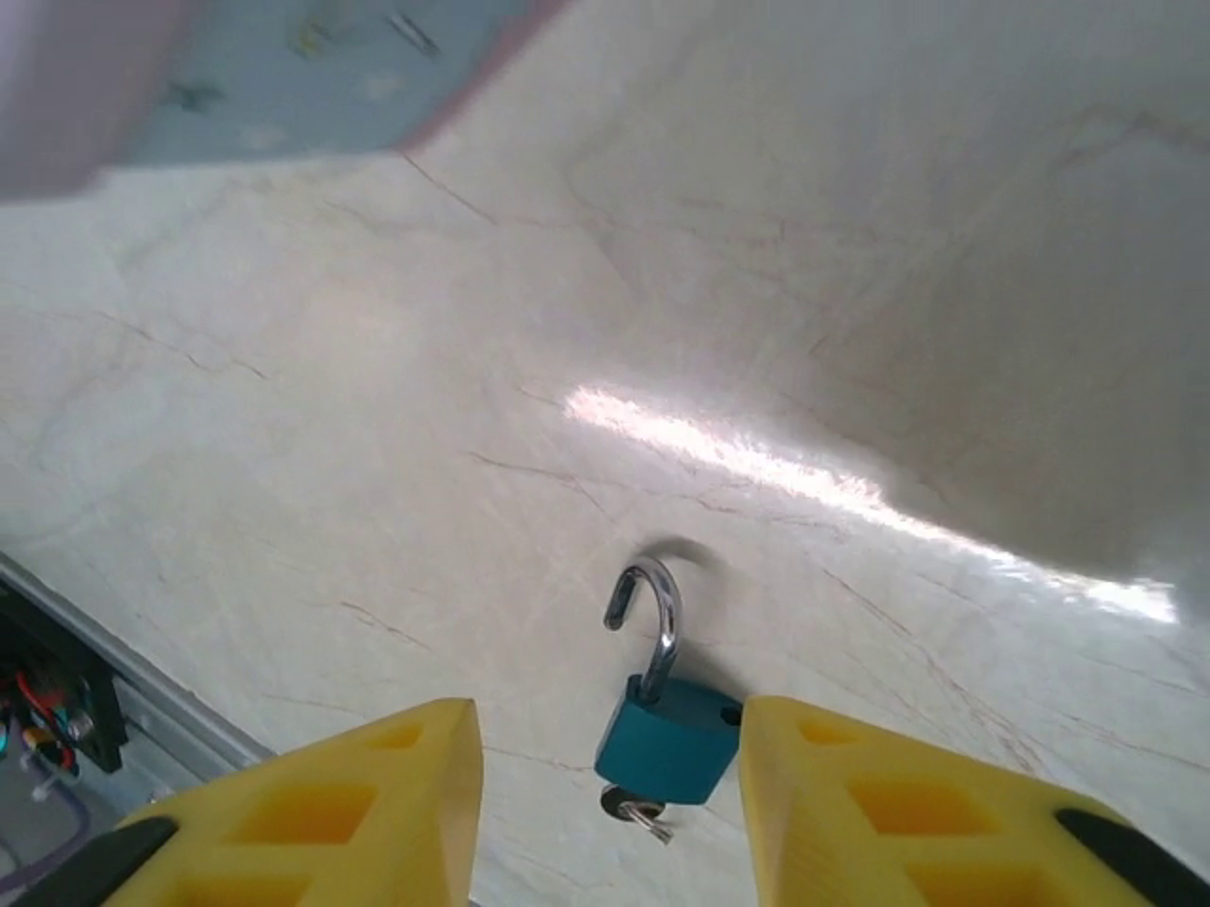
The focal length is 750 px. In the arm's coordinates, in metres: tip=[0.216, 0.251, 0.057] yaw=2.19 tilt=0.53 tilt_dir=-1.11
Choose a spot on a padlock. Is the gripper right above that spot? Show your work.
Padlock: at (670, 745)
Spot straight below the gripper: (745, 562)
Error right in the picture ≈ -0.008 m
Error up in the picture ≈ -0.036 m
Picture right, in the arm's axes = (cos(yaw), sin(yaw)) = (cos(2.19), sin(2.19)) = (-0.580, 0.814)
Picture up, in the arm's axes = (-sin(yaw), cos(yaw)) = (-0.814, -0.580)
Move = error right × picture right + error up × picture up = -0.008 × (-0.580, 0.814) + (-0.036) × (-0.814, -0.580) = (0.034, 0.014) m
Target = tip + move = (0.216, 0.251) + (0.034, 0.014) = (0.250, 0.265) m
Distance to move = √(0.034² + 0.014²) = 0.037 m
Lined up (within 0.02 m)? 0.037 ≥ 0.02, so no
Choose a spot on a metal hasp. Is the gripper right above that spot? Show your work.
Metal hasp: at (645, 567)
Spot straight below the gripper: (745, 562)
Error right in the picture ≈ -0.018 m
Error up in the picture ≈ -0.004 m
Picture right, in the arm's axes = (cos(yaw), sin(yaw)) = (cos(2.19), sin(2.19)) = (-0.580, 0.814)
Picture up, in the arm's axes = (-sin(yaw), cos(yaw)) = (-0.814, -0.580)
Move = error right × picture right + error up × picture up = -0.018 × (-0.580, 0.814) + (-0.004) × (-0.814, -0.580) = (0.014, -0.012) m
Target = tip + move = (0.216, 0.251) + (0.014, -0.012) = (0.230, 0.239) m
Distance to move = √(0.014² + (-0.012)²) = 0.018 m
Lined up (within 0.02 m)? 0.018 < 0.02, so yes
